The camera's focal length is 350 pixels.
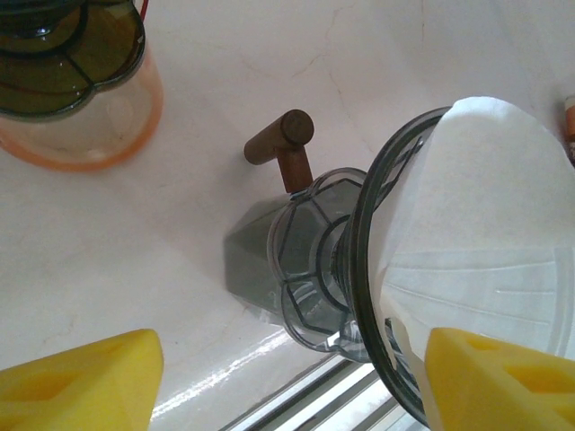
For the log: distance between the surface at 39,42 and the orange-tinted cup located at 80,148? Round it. The estimated distance from the orange-tinted cup located at 80,148 to the surface at 39,42 is 4 inches.
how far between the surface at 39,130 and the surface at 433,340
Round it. The real-world distance between the surface at 39,130 and the surface at 433,340 is approximately 9 inches.
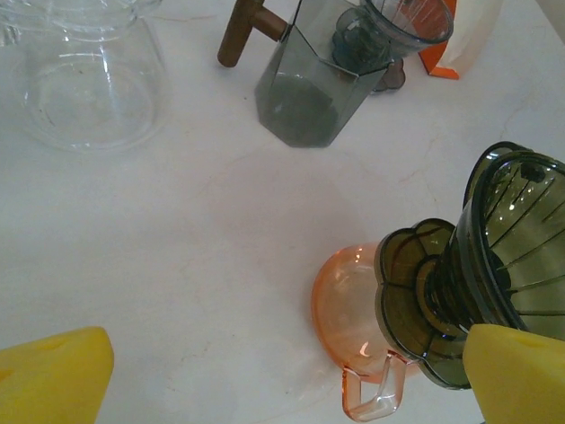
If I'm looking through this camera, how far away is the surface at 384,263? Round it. Along the camera's viewing axis, the surface at 384,263 is 8 inches out.
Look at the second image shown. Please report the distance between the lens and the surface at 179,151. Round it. The surface at 179,151 lies at roughly 11 inches from the camera.
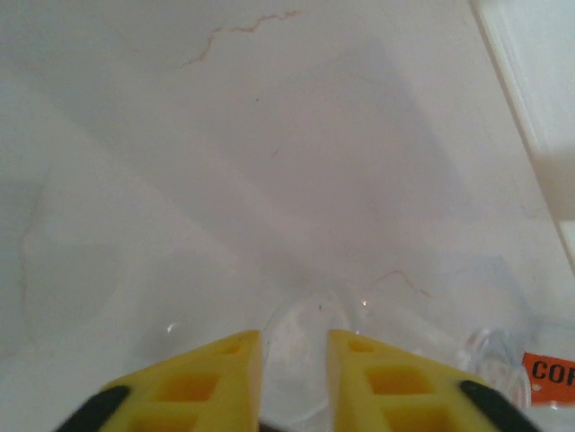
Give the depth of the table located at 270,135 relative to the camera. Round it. The camera sees the table located at 270,135 at a depth of 8 inches.
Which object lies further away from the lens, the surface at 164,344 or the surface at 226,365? Checking the surface at 164,344 against the surface at 226,365, the farther from the camera turns out to be the surface at 164,344.
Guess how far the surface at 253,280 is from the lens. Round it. The depth of the surface at 253,280 is 8 inches.
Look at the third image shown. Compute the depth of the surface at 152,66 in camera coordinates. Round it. From where the picture was taken, the surface at 152,66 is about 7 inches away.
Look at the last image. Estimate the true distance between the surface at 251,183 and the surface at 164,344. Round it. The straight-line distance between the surface at 251,183 and the surface at 164,344 is 4 inches.
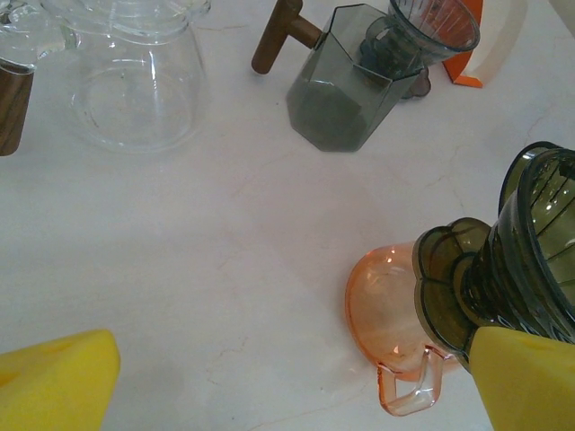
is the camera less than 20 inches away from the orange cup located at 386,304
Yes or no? yes
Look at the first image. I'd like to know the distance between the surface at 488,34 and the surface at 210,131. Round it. A string stretched from the surface at 488,34 to the surface at 210,131 would measure 14 inches.
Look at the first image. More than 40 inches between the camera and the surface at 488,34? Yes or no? no
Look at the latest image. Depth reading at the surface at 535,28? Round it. From the lens, the surface at 535,28 is about 24 inches away.
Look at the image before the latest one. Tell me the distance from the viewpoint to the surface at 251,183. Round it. The distance from the camera to the surface at 251,183 is 8 inches.
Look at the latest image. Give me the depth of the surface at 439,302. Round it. The depth of the surface at 439,302 is 8 inches.
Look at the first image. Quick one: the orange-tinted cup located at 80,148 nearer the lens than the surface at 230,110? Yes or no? yes
